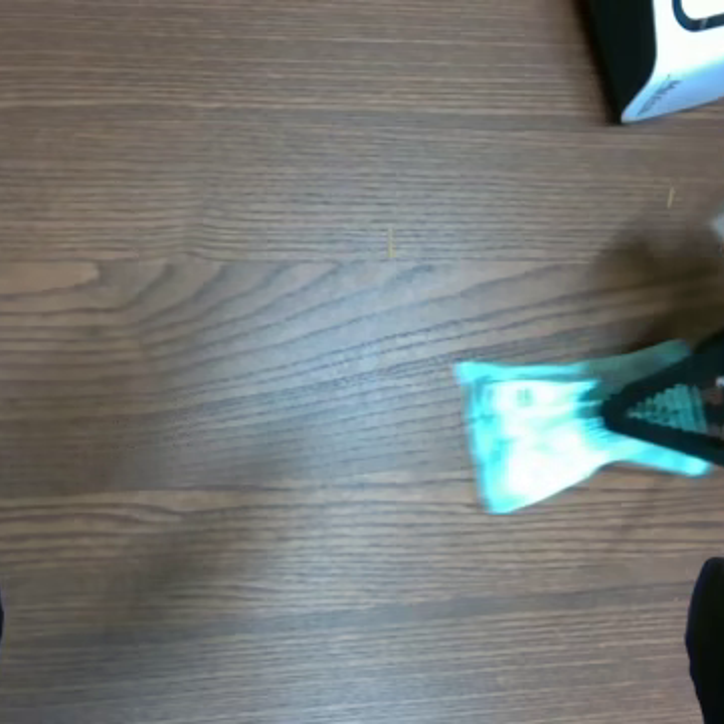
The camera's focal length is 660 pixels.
Sideways, where's the teal packet at column 544, row 443 compared to the fingertips, in cm? Roughly is fine. Count right as positive. Answer: 12
How far across, left or right, is the white barcode scanner at column 682, row 49 from the jaws, in cm? Roughly is fine. Use signs: + is right. Answer: 19
What is the depth value of the teal packet at column 544, row 443, in cm? Roughly is fine. Answer: 38
Am I supposed to move up or down in my camera frame to point at the white barcode scanner at column 682, row 49? Answer: up
In the approach direction, what's the distance between the fingertips and the white barcode scanner at column 682, row 49, in cm? Roughly is fine. Answer: 32
